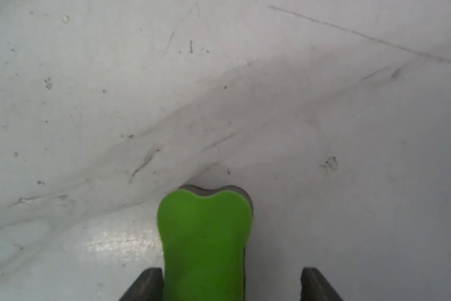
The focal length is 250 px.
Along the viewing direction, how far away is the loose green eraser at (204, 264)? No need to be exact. Maybe 9 centimeters.
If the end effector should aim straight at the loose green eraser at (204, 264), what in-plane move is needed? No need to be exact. That's 1 centimeter left and 1 centimeter up.
